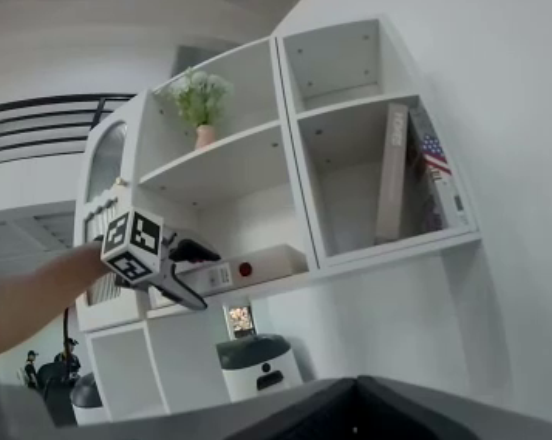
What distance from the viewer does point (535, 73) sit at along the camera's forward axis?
0.195m

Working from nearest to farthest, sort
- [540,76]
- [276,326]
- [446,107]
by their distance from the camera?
[540,76] → [446,107] → [276,326]

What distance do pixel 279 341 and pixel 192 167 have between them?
1.156m

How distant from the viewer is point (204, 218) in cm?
78.8

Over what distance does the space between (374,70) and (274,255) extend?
0.674 m

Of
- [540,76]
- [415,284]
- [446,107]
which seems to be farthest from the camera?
[415,284]

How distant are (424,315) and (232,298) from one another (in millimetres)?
522

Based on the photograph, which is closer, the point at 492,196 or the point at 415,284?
the point at 492,196

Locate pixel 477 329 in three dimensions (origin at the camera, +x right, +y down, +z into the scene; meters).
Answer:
(0.402, 0.224, 0.324)

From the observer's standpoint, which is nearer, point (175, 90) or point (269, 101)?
point (175, 90)

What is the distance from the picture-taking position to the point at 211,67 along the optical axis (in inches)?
25.92

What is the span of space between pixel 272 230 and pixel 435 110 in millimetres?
506

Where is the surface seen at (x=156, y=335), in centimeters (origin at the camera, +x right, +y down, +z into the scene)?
(-27.9, 24.1, 49.2)

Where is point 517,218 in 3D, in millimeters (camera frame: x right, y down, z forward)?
(365, -18, 237)

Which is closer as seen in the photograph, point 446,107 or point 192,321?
point 446,107

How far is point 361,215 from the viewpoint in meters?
0.612

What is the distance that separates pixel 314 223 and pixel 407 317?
1.599 ft

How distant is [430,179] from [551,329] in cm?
33.1

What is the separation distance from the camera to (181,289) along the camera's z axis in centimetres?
39.7

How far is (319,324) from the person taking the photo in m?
1.076

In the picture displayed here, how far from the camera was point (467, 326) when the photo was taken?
0.373m

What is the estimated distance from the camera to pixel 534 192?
21.2 centimetres

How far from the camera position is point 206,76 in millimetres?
627
